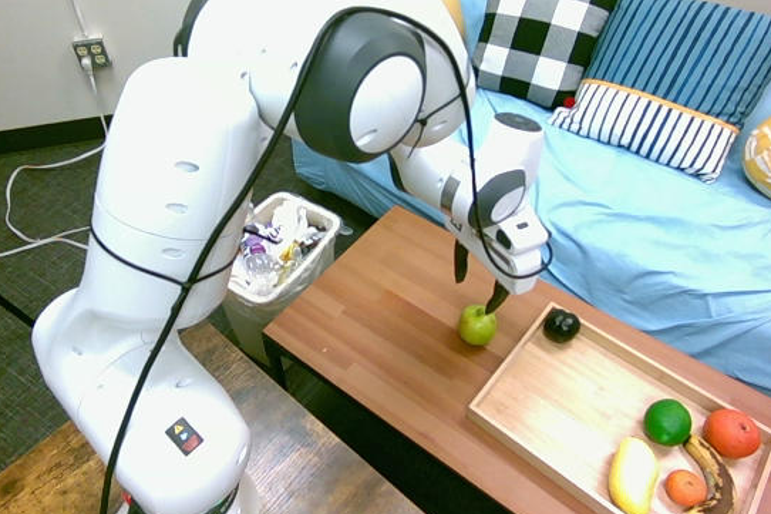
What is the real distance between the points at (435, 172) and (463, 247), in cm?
25.6
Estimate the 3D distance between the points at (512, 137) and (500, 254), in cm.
20.7
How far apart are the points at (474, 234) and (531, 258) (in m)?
0.114
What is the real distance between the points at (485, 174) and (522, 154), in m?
0.067
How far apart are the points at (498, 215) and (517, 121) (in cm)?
13.3
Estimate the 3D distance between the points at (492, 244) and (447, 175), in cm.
19.3
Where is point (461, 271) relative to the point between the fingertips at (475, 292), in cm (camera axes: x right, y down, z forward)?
-2.3, -3.7, 1.0
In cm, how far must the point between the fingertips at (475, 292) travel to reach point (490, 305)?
5.4
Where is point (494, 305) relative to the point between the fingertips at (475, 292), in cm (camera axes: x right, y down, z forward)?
2.1, 1.7, -4.7
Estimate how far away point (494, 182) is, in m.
0.725
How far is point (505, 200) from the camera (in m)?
0.735
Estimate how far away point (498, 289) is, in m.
0.920
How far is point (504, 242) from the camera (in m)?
0.834
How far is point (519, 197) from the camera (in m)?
0.761
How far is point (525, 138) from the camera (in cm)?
75.0
